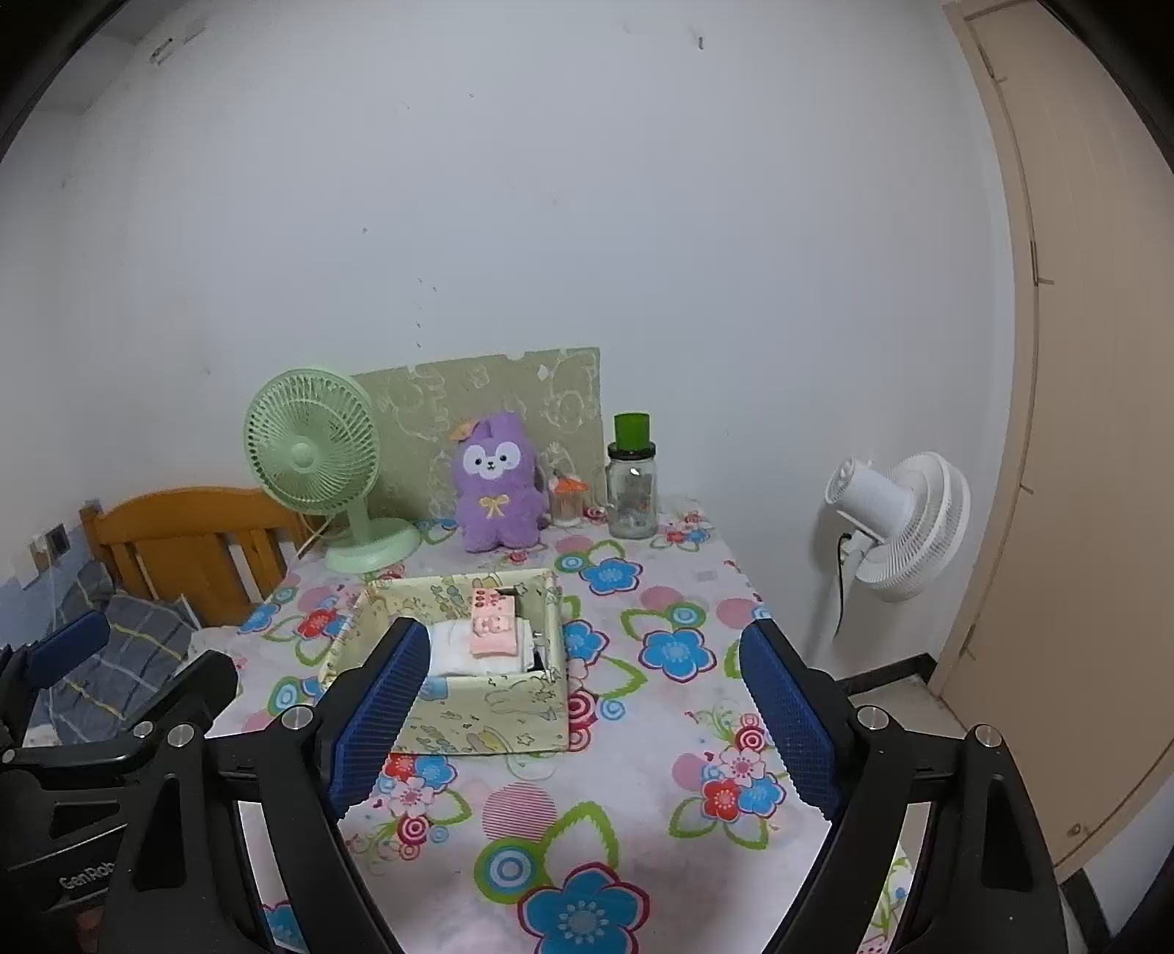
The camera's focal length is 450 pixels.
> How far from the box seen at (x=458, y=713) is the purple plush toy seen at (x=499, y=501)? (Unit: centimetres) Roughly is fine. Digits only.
40
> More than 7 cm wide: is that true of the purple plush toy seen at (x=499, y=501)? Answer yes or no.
yes
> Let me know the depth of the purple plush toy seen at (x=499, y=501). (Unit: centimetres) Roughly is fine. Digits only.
67
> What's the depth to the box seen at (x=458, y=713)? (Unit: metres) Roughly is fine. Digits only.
0.31
